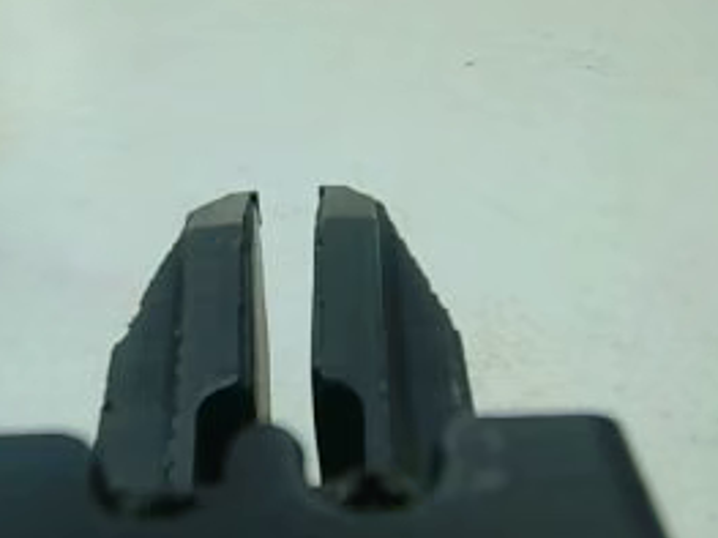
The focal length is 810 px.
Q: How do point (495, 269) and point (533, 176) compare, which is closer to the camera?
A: point (495, 269)
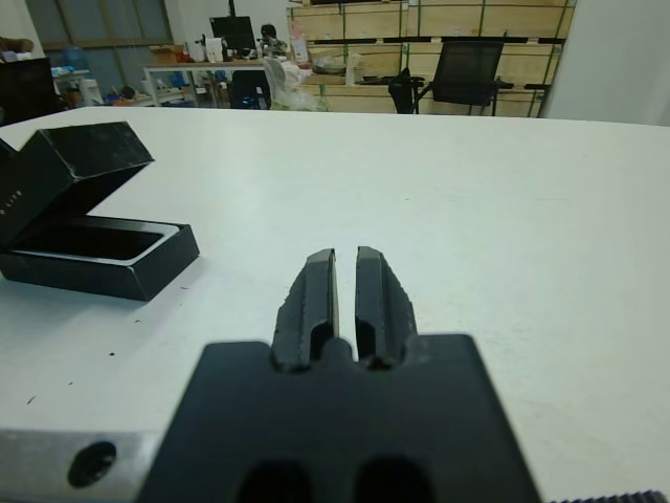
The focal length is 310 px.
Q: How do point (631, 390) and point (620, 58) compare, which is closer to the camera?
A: point (631, 390)
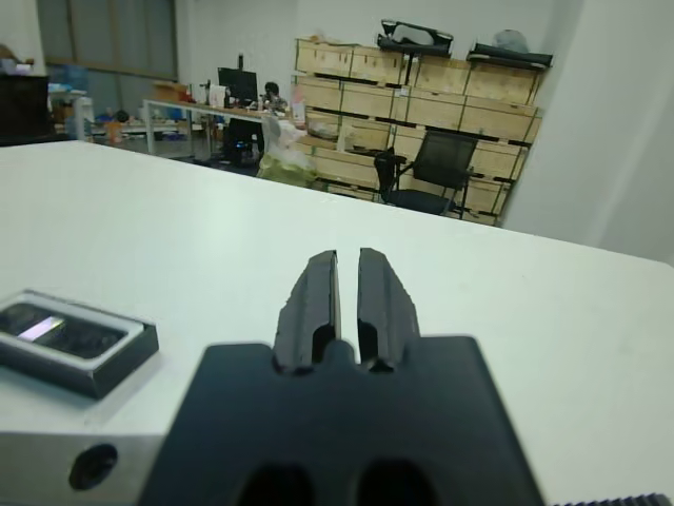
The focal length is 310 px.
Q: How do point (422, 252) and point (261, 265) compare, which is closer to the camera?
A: point (261, 265)
